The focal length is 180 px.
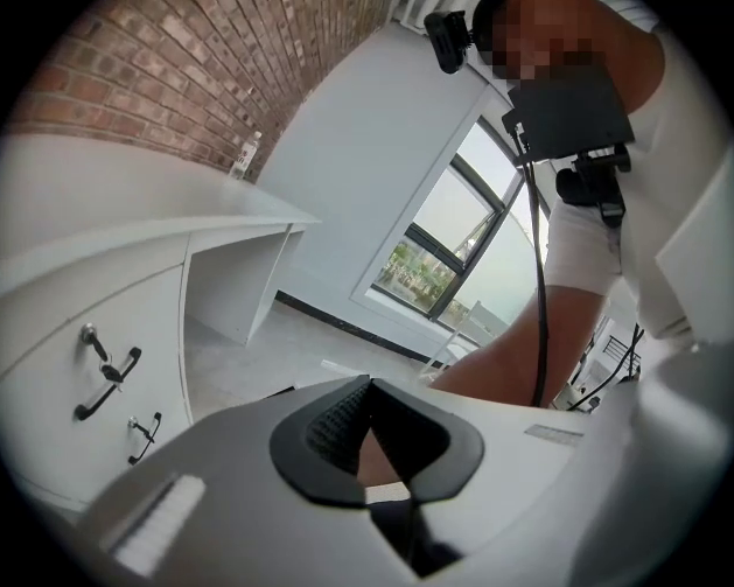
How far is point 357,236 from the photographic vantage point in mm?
1272

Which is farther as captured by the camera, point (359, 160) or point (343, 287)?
point (343, 287)

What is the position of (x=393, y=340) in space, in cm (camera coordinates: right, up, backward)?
(26.6, -46.6, -170.3)

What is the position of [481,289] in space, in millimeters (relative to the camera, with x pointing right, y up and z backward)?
(1438, 42, -1980)

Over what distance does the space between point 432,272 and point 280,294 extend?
1508 mm

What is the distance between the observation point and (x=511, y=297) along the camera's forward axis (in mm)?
2117

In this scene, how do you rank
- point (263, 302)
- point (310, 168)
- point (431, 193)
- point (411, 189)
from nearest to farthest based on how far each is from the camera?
point (263, 302) → point (310, 168) → point (411, 189) → point (431, 193)

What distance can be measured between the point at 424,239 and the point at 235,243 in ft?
5.07

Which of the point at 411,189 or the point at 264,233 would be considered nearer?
the point at 264,233

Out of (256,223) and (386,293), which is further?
(386,293)

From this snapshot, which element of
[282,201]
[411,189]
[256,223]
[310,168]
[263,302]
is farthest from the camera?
[411,189]

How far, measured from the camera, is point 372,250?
1331 mm

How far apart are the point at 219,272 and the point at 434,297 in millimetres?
1947

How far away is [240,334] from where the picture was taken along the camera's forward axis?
0.81m

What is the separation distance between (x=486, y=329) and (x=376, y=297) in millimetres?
933

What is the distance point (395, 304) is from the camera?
1.74m

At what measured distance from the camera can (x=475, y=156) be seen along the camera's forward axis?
138.1 centimetres

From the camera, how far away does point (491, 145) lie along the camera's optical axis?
132.9 centimetres

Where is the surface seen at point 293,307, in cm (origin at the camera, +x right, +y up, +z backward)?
(-61.9, -11.9, -141.6)

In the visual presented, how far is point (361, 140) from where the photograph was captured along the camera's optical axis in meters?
0.99

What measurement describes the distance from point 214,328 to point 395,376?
4.370ft

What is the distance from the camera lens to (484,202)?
1598 mm

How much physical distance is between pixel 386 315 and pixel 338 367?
646mm
